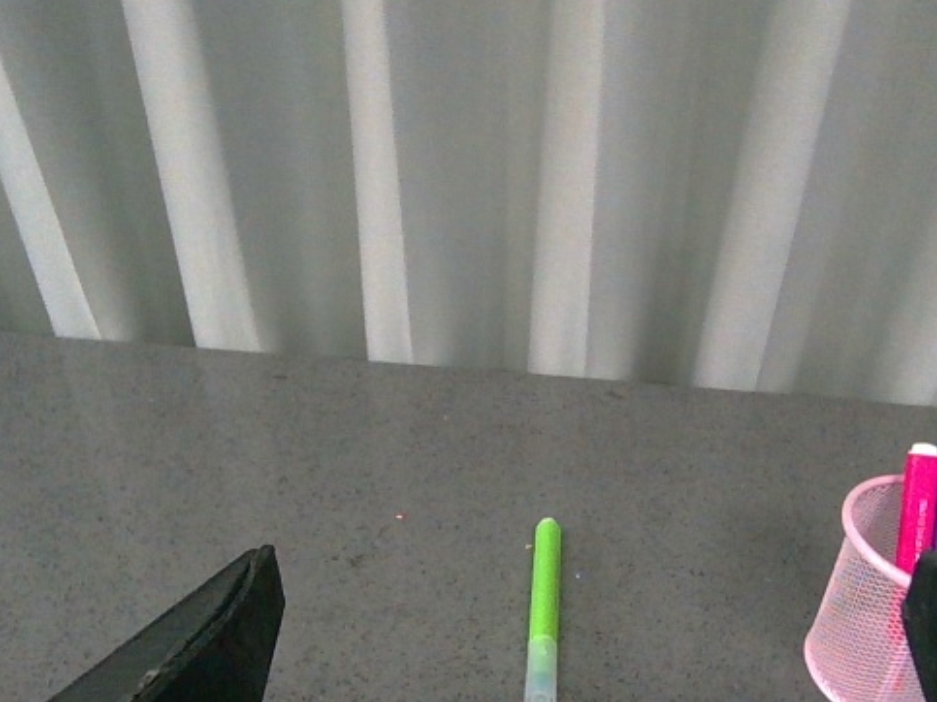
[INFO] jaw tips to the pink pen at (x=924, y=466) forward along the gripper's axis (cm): 21.2
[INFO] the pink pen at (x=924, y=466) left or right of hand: right
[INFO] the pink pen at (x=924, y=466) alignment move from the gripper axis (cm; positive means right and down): (17.5, 12.2)
